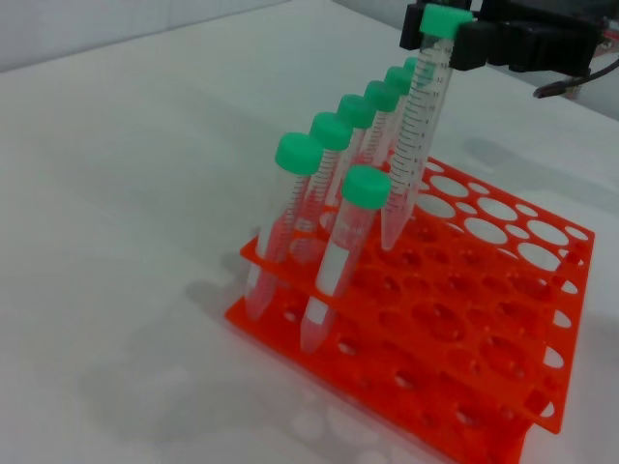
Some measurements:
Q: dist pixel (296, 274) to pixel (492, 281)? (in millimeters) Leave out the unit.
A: 138
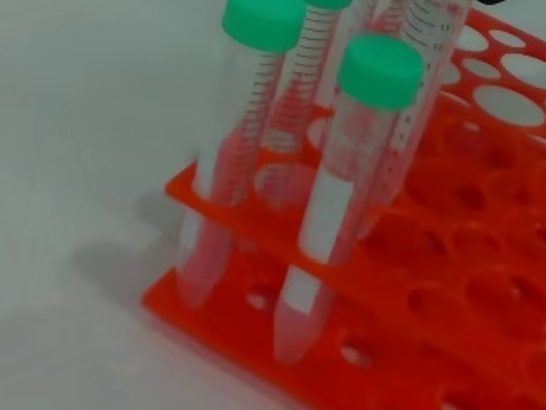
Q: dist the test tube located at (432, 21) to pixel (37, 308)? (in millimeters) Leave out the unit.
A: 147
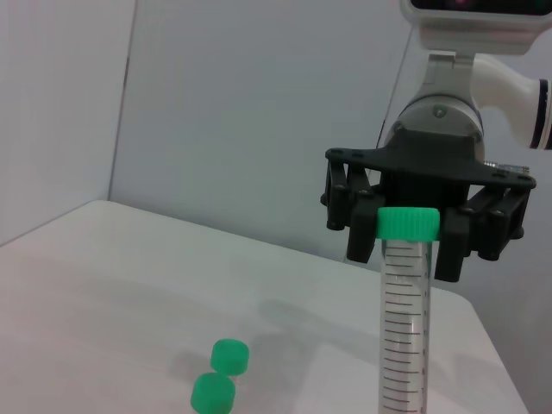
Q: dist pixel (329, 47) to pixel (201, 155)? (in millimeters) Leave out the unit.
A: 246
